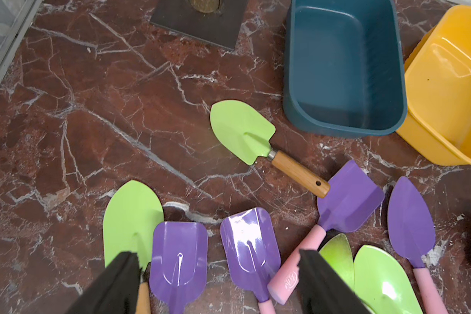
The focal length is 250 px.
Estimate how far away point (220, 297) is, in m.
0.32
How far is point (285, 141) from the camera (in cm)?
38.4
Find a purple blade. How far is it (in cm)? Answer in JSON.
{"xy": [411, 229], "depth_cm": 36.1}
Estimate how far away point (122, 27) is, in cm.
40.9
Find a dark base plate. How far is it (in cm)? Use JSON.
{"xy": [215, 27], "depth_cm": 42.4}
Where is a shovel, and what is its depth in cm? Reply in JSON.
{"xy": [242, 129], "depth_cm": 37.8}
